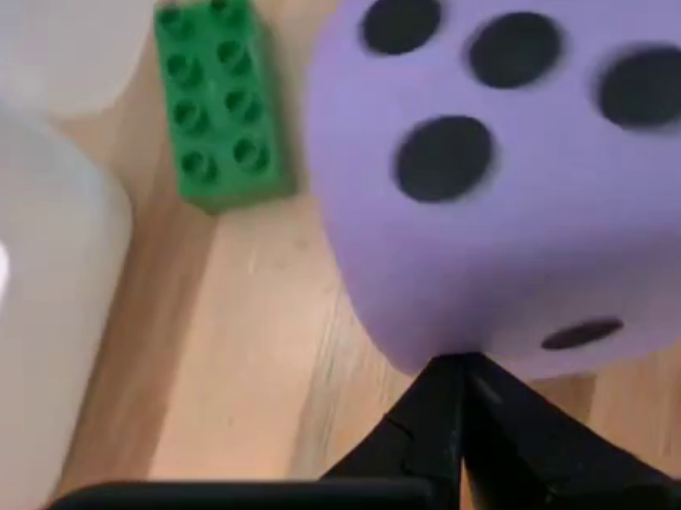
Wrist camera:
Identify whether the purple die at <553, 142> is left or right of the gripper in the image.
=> right
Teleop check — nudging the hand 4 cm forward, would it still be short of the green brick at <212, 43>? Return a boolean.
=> true
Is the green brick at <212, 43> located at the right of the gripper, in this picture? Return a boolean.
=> false
